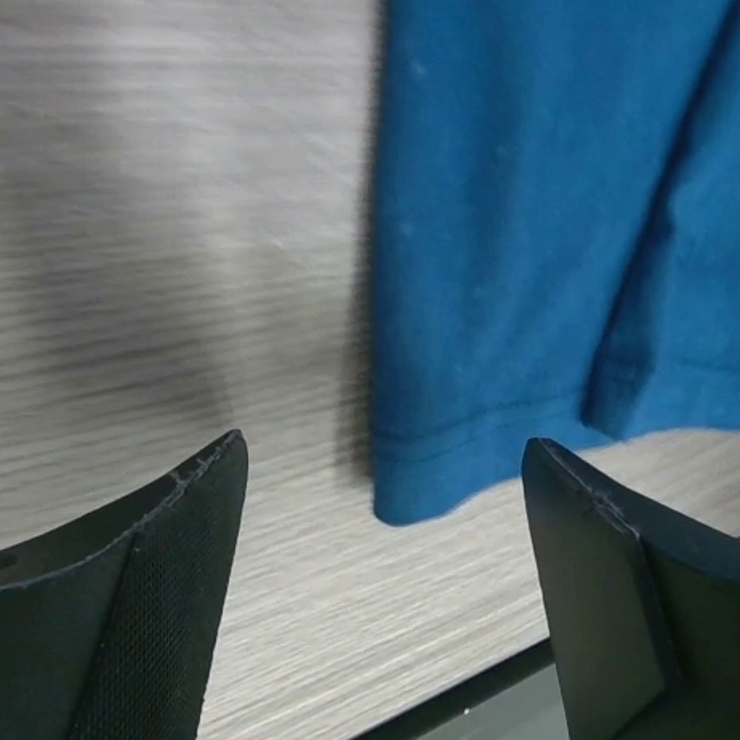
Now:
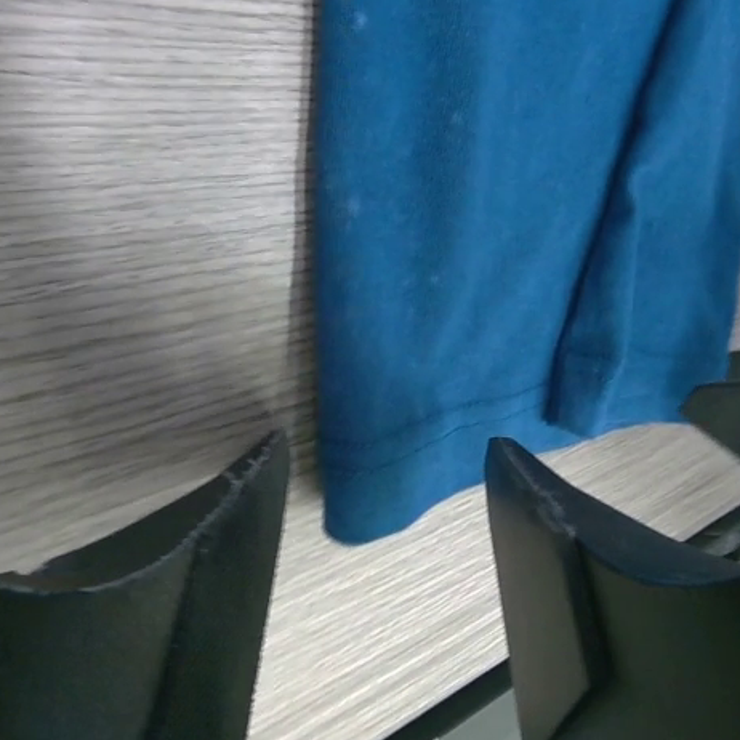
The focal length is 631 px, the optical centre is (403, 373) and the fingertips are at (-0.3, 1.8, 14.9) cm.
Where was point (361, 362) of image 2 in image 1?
[409, 365]
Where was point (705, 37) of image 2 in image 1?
out of view
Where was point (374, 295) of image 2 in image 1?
[422, 306]
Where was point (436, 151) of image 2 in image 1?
[483, 180]
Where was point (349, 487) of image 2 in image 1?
[395, 475]
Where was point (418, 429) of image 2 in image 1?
[461, 426]
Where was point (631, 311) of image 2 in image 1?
[669, 322]
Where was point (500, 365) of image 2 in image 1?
[539, 371]
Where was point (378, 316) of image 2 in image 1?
[426, 324]
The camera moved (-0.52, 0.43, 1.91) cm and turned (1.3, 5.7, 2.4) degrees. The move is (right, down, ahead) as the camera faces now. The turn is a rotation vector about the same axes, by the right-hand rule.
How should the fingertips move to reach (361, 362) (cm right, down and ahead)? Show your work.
Match in image 1: (409, 365)
Lens distortion: small
Corrected for the turn = (409, 365) rotated by (-1.3, -5.7, -2.4) degrees = (346, 380)
Disparity in y = 380 - 362 = 18 px
Pixels from centre = 380 - 373 = 7 px
Depth = (focal length × move down - pixels from centre × move ahead) / disparity = (631 × 0.43 - 7 × 1.91) / 18 = (271.33 - 13.37) / 18 = 257.96 / 18 = 14.3 cm
Right of the camera = (x - centre x) × depth / focal length = (361 - 403) × 14.3 / 631 = -1.0 cm
Down from the camera = (y - centre y) × depth / focal length = (362 - 373) × 14.3 / 631 = -0.2 cm
Offset = (right, down, depth) - fingertips = (-1.0, -0.2, 14.3) - (-0.3, 1.8, 14.9) = (-0.7, -2.0, -0.6) cm
Is that point where the fingertips would close? maybe
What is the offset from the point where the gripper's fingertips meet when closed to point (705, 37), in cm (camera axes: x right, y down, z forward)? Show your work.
Match in image 1: out of view, so can't triangulate
Depth by eye ≈ 17.7 cm
Right of the camera ≈ 8.6 cm
Down from the camera ≈ -9.6 cm
Offset = (right, down, depth) - fingertips = (8.6, -9.6, 17.7) - (-0.3, 1.8, 14.9) = (8.9, -11.4, 2.8) cm
Is that point where the fingertips would close? no
